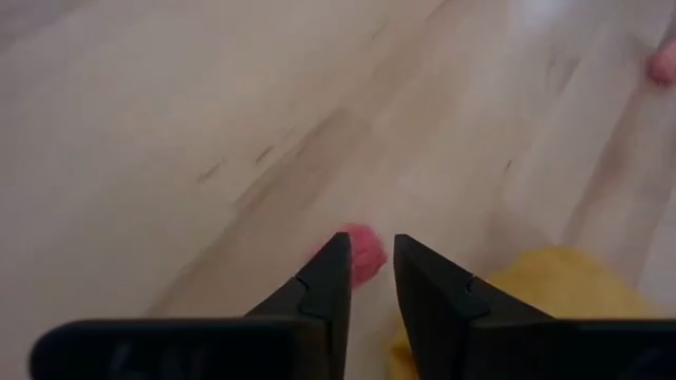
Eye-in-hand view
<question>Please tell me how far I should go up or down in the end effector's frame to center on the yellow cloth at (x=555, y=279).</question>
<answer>down by 0.9 in</answer>
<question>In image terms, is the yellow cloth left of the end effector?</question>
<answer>nope</answer>
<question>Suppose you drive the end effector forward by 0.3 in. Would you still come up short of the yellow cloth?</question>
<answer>yep</answer>
